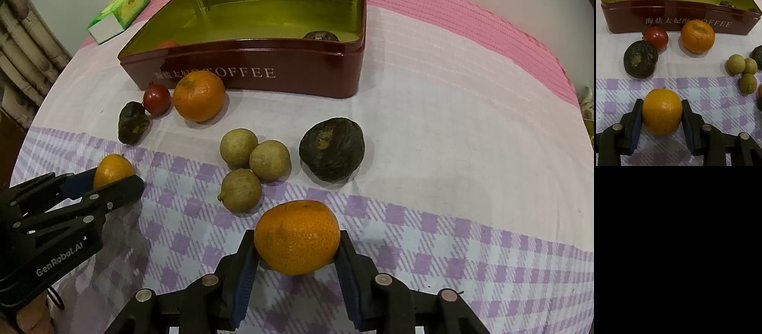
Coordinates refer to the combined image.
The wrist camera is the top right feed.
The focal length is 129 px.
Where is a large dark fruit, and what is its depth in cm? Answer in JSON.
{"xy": [640, 62], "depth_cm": 12.2}
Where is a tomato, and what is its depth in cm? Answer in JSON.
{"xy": [655, 37], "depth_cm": 13.6}
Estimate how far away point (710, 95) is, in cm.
13.5
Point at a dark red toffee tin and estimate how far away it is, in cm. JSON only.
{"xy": [629, 21], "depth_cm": 14.6}
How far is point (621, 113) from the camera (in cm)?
12.0
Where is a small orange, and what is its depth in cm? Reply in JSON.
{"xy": [662, 111], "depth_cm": 9.5}
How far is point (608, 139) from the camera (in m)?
0.06
